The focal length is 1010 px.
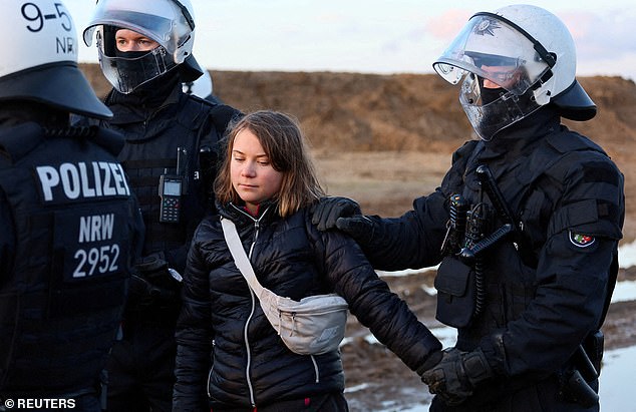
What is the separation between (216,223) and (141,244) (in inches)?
15.4

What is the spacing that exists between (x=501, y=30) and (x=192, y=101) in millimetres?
1513

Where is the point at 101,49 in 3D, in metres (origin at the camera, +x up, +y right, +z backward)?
(0.72, -0.99, -4.64)

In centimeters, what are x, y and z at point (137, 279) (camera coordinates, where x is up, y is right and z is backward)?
(-31, -75, -424)

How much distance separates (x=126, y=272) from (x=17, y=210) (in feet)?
1.75

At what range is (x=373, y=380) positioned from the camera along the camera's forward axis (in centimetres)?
780

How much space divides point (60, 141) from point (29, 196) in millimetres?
247

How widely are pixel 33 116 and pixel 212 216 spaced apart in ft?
3.98

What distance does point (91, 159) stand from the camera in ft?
10.1

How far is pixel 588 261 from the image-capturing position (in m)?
3.40

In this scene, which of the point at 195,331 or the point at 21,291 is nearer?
the point at 21,291

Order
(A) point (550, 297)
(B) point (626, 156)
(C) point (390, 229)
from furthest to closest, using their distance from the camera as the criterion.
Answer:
(B) point (626, 156) → (C) point (390, 229) → (A) point (550, 297)

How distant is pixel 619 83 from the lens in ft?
152

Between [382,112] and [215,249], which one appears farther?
[382,112]

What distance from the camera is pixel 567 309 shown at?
340 centimetres

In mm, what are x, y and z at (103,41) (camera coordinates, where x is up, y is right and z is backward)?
(748, -974, -4602)

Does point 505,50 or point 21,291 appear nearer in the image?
point 21,291

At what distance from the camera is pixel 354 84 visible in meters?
42.9

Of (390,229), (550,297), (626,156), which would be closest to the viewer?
(550,297)

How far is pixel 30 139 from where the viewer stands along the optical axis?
2896mm

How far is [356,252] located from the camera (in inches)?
147

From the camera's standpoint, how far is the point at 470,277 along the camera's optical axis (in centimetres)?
371

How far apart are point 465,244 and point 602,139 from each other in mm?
36584
